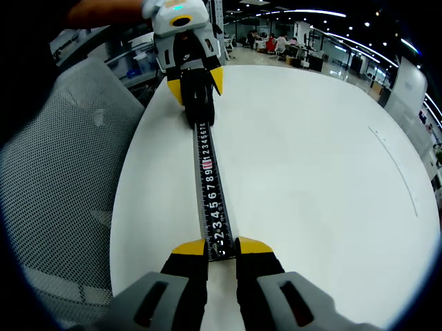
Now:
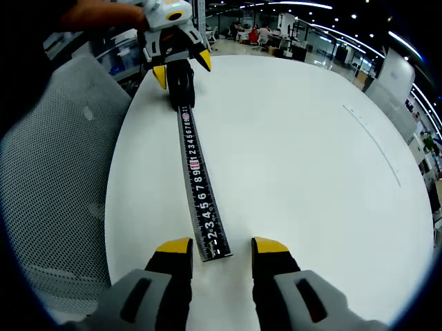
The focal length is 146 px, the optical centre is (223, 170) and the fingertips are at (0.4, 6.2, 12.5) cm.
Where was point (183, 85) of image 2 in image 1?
[200, 99]
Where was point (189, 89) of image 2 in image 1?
[208, 103]
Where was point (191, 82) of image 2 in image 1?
[210, 95]
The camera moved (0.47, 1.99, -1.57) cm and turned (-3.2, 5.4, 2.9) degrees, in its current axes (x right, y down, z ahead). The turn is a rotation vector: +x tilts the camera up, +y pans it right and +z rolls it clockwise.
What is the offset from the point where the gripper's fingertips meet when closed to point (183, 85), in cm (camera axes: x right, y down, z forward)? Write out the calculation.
Same point in image 1: (200, 99)
Lens distortion: too large to triangulate
Depth ≈ 20.7 cm
Right of the camera ≈ -6.6 cm
Down from the camera ≈ -14.2 cm
Offset = (right, down, depth) − fingertips = (-6.6, -14.2, 20.7) − (0.4, 6.2, 12.5) = (-7.0, -20.4, 8.2) cm
Between the fingers? no
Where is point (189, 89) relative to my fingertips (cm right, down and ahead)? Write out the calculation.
Same point in image 1: (208, 103)
Lens distortion: too large to triangulate
Depth ≈ 21.6 cm
Right of the camera ≈ -5.7 cm
Down from the camera ≈ -13.6 cm
Offset = (right, down, depth) − fingertips = (-5.7, -13.6, 21.6) − (0.4, 6.2, 12.5) = (-6.1, -19.8, 9.1) cm
Between the fingers? no
